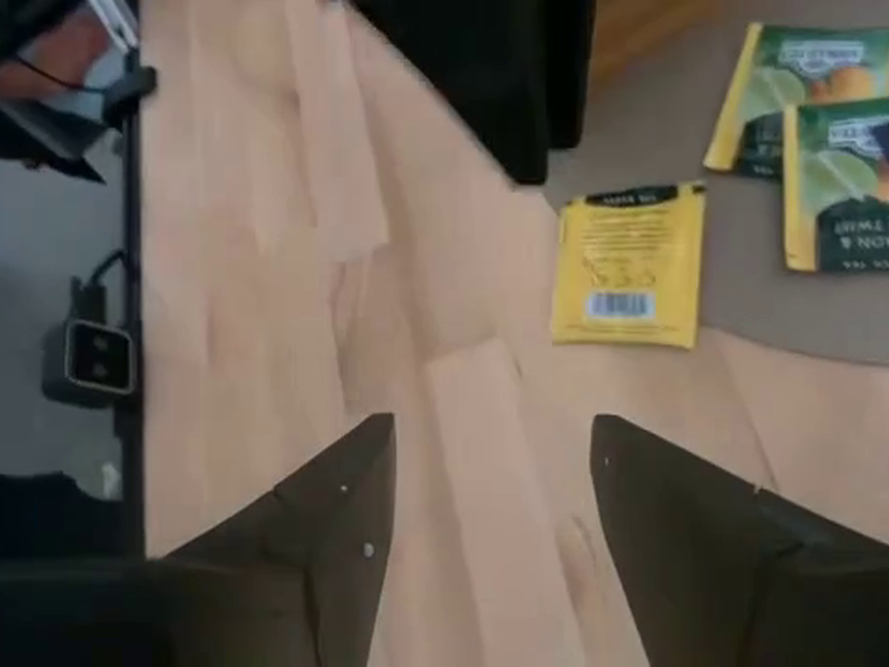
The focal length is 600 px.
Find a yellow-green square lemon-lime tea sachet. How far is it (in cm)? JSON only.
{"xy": [804, 65], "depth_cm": 26.6}
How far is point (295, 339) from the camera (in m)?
0.35
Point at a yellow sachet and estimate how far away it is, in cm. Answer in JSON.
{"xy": [630, 230], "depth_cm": 27.8}
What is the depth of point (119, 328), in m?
0.41
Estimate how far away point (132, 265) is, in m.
0.44
